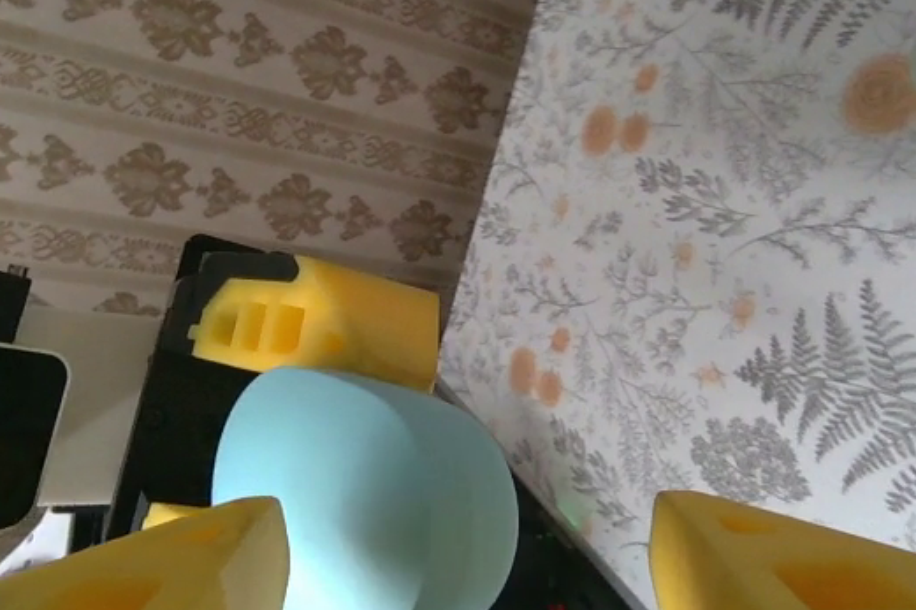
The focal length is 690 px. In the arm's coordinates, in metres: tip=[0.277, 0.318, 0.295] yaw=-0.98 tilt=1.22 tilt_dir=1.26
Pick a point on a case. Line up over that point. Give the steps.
Case: at (359, 519)
Where the gripper would land: (469, 524)
Error right in the image ≈ -0.015 m
Error up in the image ≈ 0.001 m
Image right, in the arm's axes = (cos(yaw), sin(yaw)) = (cos(-0.98), sin(-0.98)) = (0.557, -0.830)
Image up, in the arm's axes = (-sin(yaw), cos(yaw)) = (0.830, 0.557)
Move = error right · image right + error up · image up = -0.015 · (0.557, -0.830) + 0.001 · (0.830, 0.557) = (-0.008, 0.013) m
New position = tip + move = (0.277, 0.318) + (-0.008, 0.013) = (0.269, 0.331) m
Distance to move = √((-0.008)² + 0.013²) = 0.015 m
Lined up before moving (within 0.02 m)? 0.015 < 0.02, so yes
